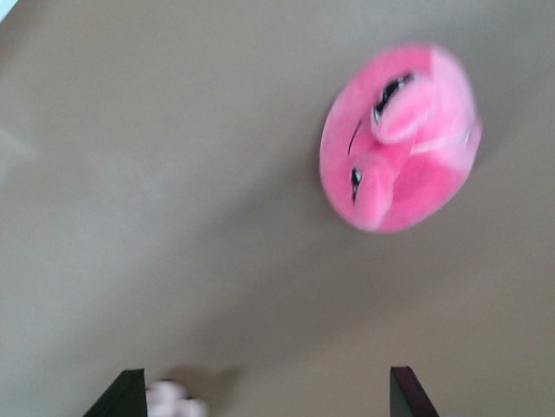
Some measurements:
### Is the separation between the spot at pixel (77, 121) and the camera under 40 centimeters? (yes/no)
No.

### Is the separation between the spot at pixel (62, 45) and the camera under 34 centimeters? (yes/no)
No.

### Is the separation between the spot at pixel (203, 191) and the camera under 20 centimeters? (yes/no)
No.

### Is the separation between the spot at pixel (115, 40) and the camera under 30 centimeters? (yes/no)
No.

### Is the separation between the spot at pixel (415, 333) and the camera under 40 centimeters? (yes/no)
No.

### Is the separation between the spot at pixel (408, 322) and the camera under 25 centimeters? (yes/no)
No.

